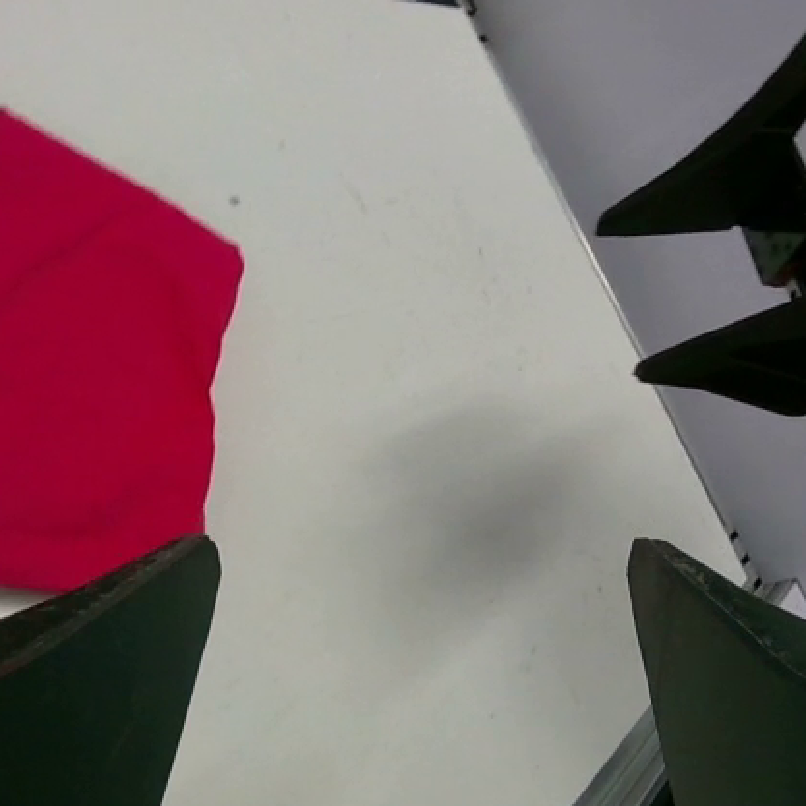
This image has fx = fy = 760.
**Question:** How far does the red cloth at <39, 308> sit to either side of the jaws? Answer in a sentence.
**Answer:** The left-right offset of the red cloth at <39, 308> with respect to the end effector is 192mm left.

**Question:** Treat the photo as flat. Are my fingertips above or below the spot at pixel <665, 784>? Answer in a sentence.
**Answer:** The fingertips appear above the spot at pixel <665, 784> in the photo.

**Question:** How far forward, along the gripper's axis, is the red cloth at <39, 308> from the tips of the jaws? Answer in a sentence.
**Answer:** The along-axis distance from the fingertips to the red cloth at <39, 308> works out to 206mm.

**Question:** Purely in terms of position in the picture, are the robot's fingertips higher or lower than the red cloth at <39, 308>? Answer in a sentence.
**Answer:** The robot's fingertips are lower in the picture.

